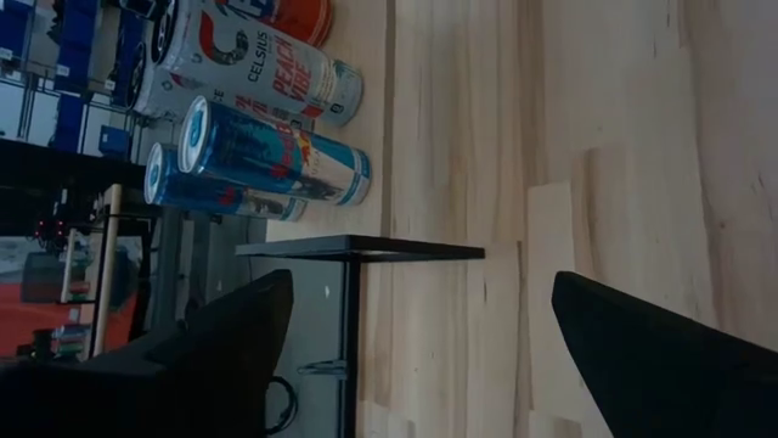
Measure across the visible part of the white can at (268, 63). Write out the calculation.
True span: about 15.5 cm
Endpoints: (158, 24), (361, 96)
Span in pixels = sqrt((361 - 158)^2 + (96 - 24)^2) = 215 px
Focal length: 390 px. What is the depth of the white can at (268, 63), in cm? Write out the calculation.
Depth = focal length * true span / span in pixels = 390 * 15.5 / 215 = 28.1 cm
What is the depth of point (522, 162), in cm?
38.9
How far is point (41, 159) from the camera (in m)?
3.090
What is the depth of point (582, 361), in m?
0.094
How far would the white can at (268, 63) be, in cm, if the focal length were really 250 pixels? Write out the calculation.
Depth = focal length * true span / span in pixels = 250 * 15.5 / 215 = 18.0 cm
